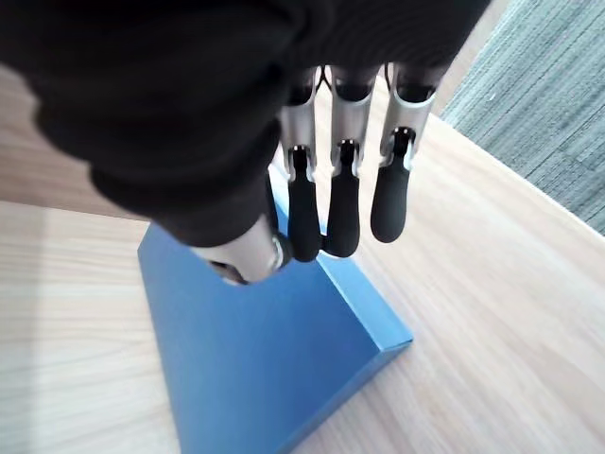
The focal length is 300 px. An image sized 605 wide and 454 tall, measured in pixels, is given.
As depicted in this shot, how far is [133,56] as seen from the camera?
1.80 inches

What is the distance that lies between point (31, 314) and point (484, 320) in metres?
0.409

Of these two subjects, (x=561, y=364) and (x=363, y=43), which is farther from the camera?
(x=561, y=364)

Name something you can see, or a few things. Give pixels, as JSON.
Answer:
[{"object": "folder", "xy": [255, 349]}]

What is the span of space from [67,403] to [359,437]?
0.254 metres

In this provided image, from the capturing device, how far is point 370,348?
0.523 ft

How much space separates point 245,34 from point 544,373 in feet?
0.711

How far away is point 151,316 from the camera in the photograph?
0.368m

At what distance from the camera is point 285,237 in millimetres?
125

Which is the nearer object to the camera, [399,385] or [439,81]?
[439,81]

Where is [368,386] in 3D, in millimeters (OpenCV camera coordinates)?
(57, 102, 211)

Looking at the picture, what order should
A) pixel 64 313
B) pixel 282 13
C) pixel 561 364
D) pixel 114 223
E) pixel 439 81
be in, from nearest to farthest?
pixel 282 13
pixel 439 81
pixel 561 364
pixel 64 313
pixel 114 223

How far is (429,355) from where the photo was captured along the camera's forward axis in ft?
0.644

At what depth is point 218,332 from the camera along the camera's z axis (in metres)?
0.256

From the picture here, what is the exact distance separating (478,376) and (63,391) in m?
0.338

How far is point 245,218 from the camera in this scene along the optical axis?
0.263ft

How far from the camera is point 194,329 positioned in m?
0.289

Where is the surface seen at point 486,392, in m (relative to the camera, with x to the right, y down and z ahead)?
(0.117, 0.090, 0.176)
